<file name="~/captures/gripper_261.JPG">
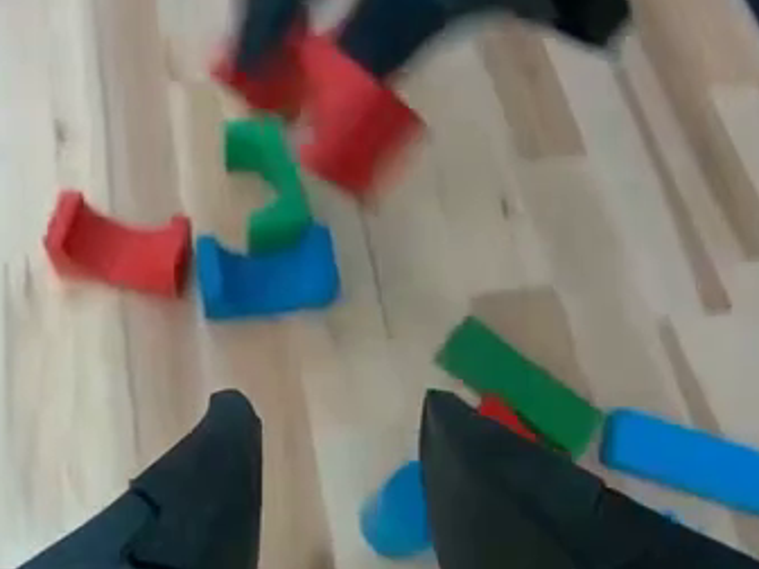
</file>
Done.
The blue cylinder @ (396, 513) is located 186 millimeters from the end effector's fingertips.
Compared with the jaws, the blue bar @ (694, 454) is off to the right.
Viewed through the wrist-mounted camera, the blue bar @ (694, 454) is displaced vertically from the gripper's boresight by 113 millimeters down.
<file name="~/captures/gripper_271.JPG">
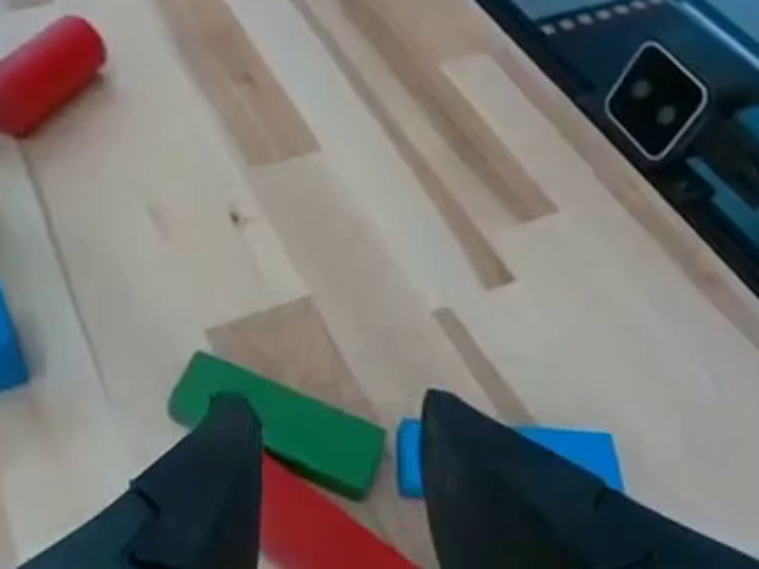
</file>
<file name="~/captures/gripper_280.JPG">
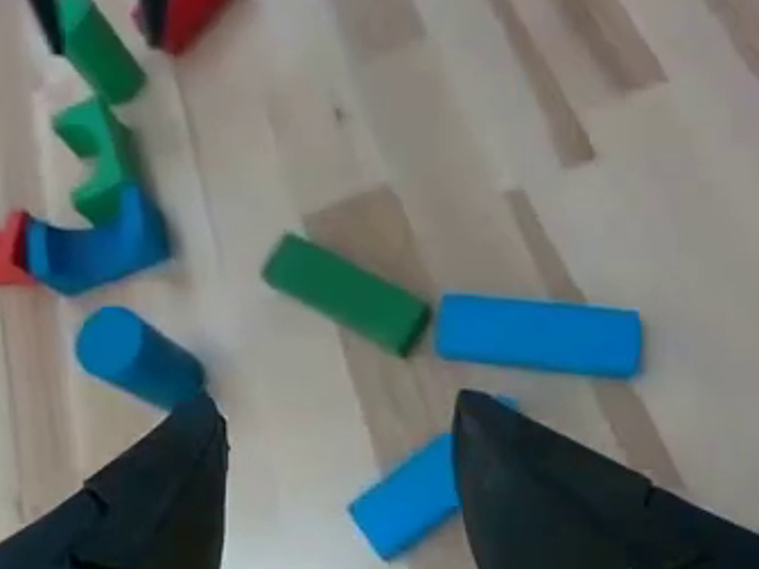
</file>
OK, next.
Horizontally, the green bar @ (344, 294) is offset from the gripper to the right.
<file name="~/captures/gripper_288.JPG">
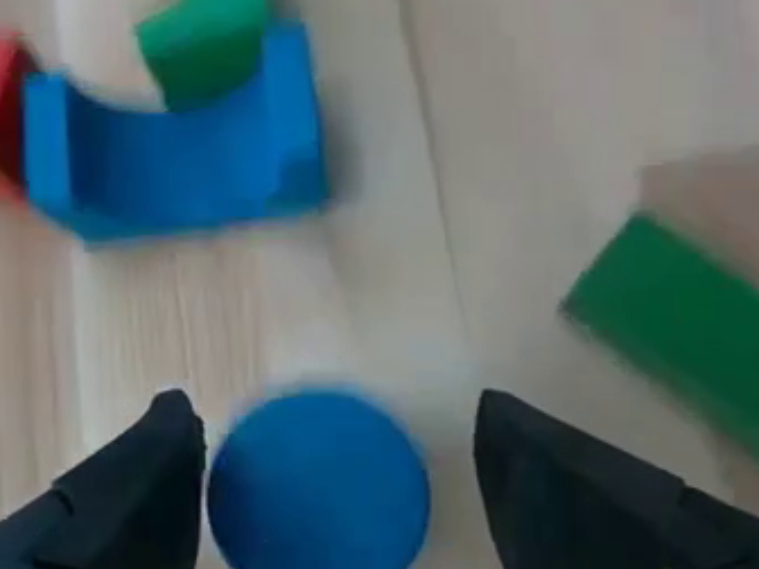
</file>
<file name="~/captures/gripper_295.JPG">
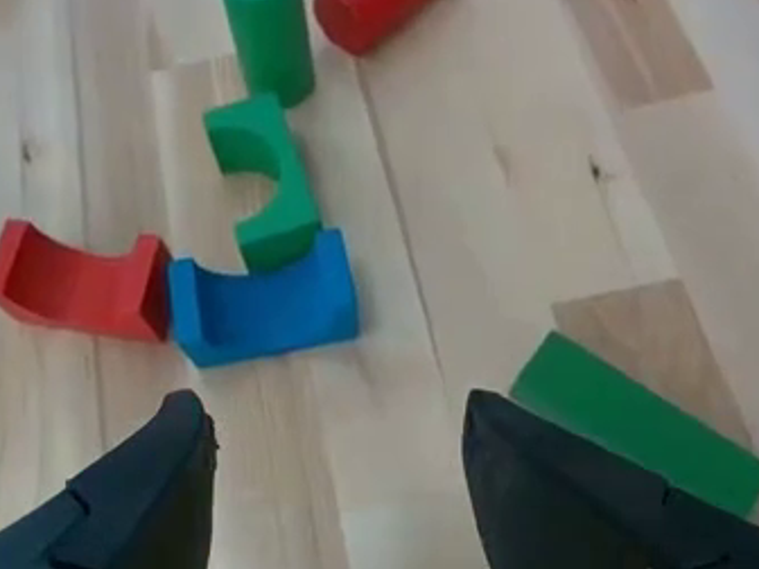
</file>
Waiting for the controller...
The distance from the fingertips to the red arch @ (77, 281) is 187 millimeters.
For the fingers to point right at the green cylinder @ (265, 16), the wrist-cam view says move up.
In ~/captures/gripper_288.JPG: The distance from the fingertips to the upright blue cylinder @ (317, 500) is 17 millimeters.
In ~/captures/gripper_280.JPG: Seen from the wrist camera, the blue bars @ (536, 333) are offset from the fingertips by 93 millimeters to the right.
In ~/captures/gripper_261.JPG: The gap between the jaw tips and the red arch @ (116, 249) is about 252 millimeters.
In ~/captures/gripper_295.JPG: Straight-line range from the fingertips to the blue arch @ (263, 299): 153 millimeters.
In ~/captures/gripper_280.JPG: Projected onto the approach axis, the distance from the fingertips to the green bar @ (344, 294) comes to 203 millimeters.
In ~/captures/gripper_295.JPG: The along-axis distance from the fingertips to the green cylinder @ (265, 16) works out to 184 millimeters.
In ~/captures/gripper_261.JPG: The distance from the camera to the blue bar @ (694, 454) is 315 millimeters.
